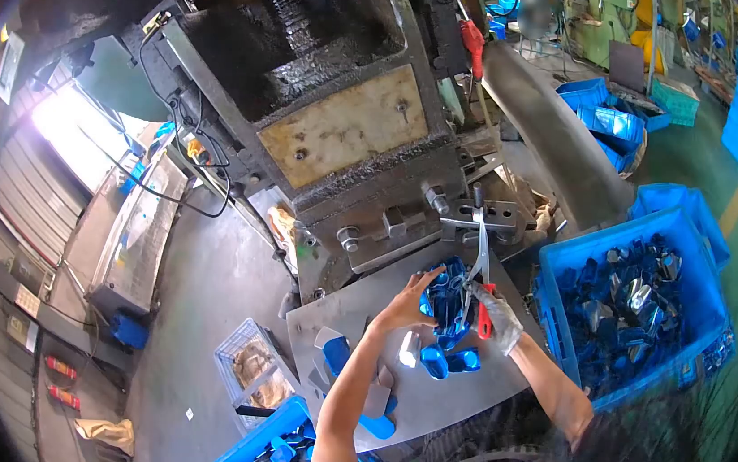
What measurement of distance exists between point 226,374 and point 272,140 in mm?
1625

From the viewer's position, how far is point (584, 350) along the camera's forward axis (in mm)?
399

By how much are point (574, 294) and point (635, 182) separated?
57.75 inches

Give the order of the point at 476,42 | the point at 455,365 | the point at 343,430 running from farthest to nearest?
1. the point at 455,365
2. the point at 476,42
3. the point at 343,430

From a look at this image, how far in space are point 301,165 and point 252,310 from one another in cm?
174.3

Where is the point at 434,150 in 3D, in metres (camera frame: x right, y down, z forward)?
(0.092, -0.113, 0.369)

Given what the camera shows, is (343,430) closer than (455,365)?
Yes

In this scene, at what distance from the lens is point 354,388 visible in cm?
34.7

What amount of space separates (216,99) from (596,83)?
8.065ft

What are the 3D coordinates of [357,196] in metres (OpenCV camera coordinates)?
(-0.016, -0.047, 0.385)

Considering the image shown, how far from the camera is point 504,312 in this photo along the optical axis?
1.218 ft

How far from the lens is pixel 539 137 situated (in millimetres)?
1266

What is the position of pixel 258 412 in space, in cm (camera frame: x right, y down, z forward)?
(-35.6, 57.1, 68.7)

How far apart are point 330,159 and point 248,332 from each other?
5.080 ft

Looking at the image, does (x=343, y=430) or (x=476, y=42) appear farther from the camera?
(x=476, y=42)

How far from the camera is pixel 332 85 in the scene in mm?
280

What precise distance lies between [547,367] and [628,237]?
1.353 feet

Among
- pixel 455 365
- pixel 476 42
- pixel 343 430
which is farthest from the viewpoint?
pixel 455 365

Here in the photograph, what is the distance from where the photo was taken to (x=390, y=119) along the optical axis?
12.94 inches

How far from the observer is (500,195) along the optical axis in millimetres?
598

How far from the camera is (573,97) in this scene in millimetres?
1500

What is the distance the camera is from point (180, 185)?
3239 mm
